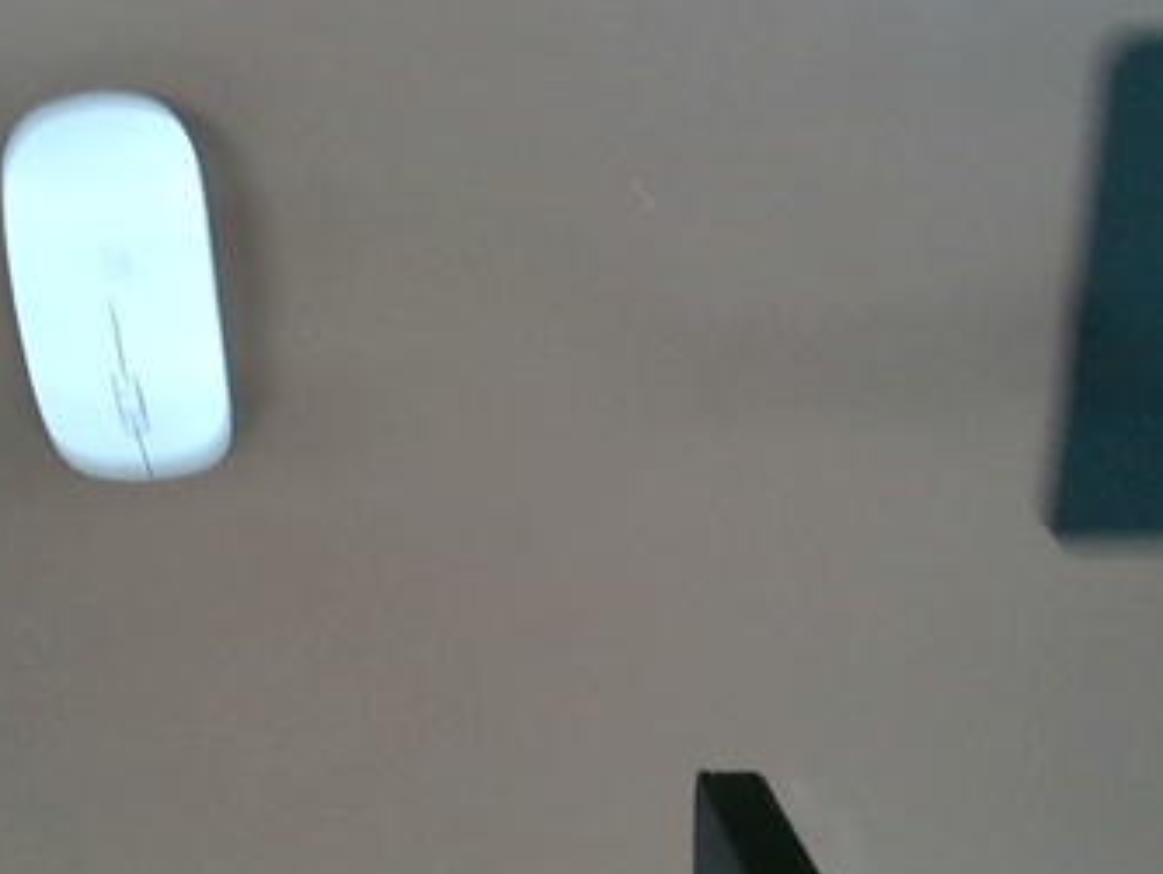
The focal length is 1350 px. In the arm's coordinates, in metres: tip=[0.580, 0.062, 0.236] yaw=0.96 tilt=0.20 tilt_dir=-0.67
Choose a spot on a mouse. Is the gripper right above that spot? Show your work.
Mouse: at (102, 186)
Where the gripper would land: (360, 266)
Error right in the picture ≈ -0.073 m
Error up in the picture ≈ 0.027 m
Picture right, in the arm's axes = (cos(yaw), sin(yaw)) = (cos(0.96), sin(0.96)) = (0.574, 0.819)
Picture up, in the arm's axes = (-sin(yaw), cos(yaw)) = (-0.819, 0.574)
Move = error right × picture right + error up × picture up = -0.073 × (0.574, 0.819) + 0.027 × (-0.819, 0.574) = (-0.064, -0.044) m
New position = tip + move = (0.580, 0.062) + (-0.064, -0.044) = (0.516, 0.018) m
Distance to move = √((-0.064)² + (-0.044)²) = 0.078 m
Lined up (within 0.02 m)? 0.078 ≥ 0.02, so no
